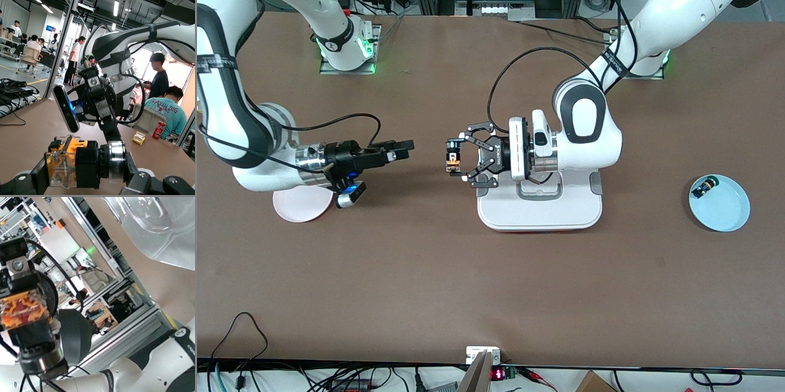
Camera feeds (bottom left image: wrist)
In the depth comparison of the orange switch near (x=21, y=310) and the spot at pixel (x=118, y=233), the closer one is the orange switch near (x=21, y=310).
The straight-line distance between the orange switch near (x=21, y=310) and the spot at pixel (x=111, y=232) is 122.3cm.
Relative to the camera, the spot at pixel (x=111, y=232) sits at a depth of 139.8cm.
